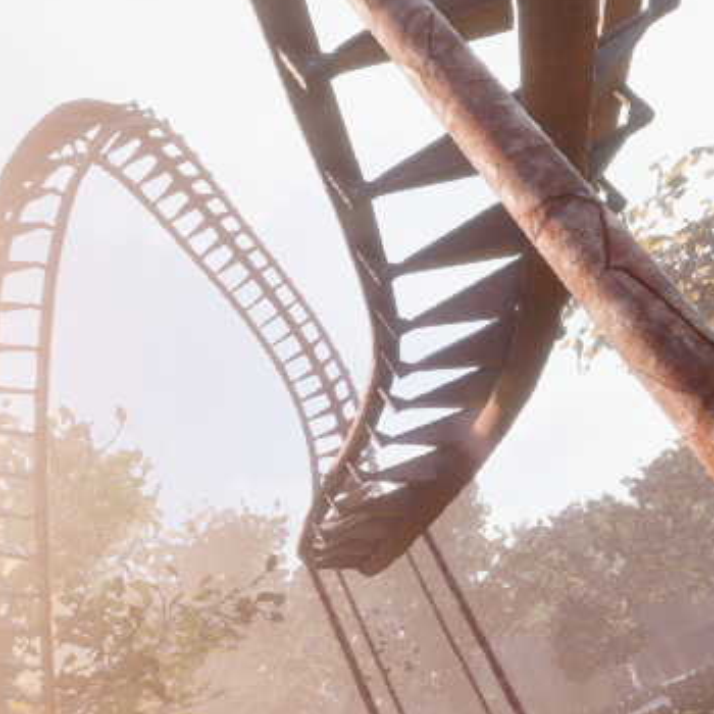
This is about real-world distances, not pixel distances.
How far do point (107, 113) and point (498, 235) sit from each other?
1469 centimetres

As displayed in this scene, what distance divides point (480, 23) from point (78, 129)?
49.6 feet

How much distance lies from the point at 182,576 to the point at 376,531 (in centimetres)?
6654

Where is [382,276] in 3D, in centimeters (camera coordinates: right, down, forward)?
(17, -56, 498)

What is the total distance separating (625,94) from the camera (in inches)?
206

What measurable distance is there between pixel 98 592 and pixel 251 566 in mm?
53969

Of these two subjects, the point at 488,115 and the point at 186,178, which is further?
the point at 186,178

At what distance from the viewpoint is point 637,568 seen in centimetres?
6746

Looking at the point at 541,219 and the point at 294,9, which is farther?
the point at 294,9

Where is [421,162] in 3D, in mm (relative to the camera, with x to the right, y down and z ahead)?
(369, -1153, 4221)

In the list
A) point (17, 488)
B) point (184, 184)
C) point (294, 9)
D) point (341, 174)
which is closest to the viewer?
point (294, 9)

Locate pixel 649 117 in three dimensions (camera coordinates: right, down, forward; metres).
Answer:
(2.05, -1.65, 5.10)

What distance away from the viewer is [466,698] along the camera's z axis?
222 ft

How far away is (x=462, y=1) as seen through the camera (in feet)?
11.2

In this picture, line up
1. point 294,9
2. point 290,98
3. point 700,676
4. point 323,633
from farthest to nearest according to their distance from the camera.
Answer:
point 323,633
point 700,676
point 290,98
point 294,9

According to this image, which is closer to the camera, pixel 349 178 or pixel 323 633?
pixel 349 178

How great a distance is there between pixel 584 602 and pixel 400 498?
51294 millimetres

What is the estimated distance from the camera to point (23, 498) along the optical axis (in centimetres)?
1996

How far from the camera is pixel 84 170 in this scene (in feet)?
48.9

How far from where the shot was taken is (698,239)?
36770mm

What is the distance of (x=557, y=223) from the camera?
4.83 feet

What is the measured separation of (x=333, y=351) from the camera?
2372 cm

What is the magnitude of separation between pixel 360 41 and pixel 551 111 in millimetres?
1033
